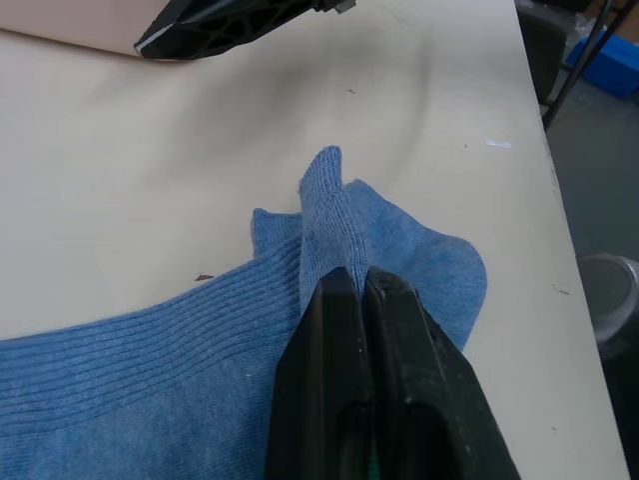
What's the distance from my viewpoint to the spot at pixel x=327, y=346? 64 mm
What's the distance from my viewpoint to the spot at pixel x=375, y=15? 300 mm
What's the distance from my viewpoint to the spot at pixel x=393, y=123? 234 mm
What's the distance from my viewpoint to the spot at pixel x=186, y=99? 222 mm
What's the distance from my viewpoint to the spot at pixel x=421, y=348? 64 mm
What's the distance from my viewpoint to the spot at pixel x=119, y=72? 229 mm
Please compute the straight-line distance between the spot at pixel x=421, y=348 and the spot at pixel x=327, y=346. 15 mm
